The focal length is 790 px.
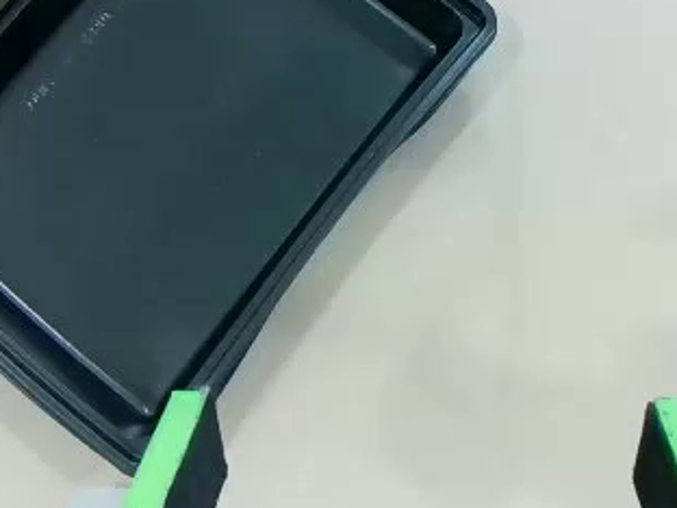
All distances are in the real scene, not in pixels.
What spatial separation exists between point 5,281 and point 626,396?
22.5cm

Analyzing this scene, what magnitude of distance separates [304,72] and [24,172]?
0.106 metres

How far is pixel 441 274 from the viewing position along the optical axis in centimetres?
26.6

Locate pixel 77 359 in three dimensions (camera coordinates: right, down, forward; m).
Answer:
(-0.090, 0.037, 0.254)

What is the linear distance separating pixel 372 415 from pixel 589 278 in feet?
0.299

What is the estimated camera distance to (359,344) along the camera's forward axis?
10.33 inches

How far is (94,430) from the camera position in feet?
0.744

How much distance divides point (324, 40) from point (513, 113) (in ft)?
0.240

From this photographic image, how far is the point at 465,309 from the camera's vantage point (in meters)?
0.265

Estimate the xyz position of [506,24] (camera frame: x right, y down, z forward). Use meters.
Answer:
(0.062, -0.085, 0.274)

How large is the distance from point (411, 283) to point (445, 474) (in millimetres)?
68

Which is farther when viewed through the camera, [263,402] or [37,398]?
[263,402]

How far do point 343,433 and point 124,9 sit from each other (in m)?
0.169

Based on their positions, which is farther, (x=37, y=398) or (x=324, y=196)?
(x=324, y=196)

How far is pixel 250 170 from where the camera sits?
0.265 m

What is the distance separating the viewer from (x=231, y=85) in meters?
0.267

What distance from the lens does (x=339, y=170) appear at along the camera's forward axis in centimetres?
26.5

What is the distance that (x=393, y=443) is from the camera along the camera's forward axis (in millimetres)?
260

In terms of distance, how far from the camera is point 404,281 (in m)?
0.265

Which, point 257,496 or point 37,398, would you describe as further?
point 257,496

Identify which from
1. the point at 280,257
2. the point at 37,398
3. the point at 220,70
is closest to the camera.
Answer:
the point at 37,398

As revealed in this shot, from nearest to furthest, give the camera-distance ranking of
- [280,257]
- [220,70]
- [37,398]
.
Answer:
[37,398] → [280,257] → [220,70]

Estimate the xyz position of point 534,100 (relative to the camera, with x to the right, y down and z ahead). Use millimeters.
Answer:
(71, -56, 272)
